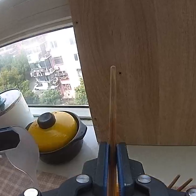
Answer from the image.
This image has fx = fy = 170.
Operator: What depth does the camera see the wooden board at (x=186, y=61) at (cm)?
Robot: Approx. 29.6 cm
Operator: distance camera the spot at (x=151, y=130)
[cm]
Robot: Approx. 40.1 cm
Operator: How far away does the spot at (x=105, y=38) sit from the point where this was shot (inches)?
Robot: Approx. 13.0 in
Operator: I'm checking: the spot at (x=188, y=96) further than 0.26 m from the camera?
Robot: Yes
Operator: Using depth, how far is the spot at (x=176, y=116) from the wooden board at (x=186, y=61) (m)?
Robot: Approx. 0.137 m
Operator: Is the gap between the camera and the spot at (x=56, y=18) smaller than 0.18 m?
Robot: No
